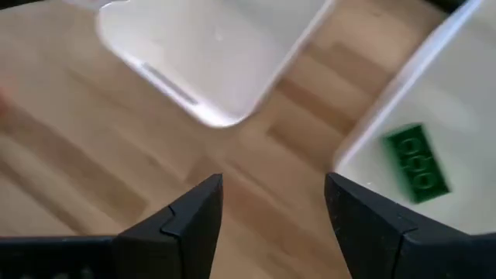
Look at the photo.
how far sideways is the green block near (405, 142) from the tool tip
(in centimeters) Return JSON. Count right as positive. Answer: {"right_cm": 12.5}
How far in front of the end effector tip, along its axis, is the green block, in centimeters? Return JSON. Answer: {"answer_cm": 11.2}
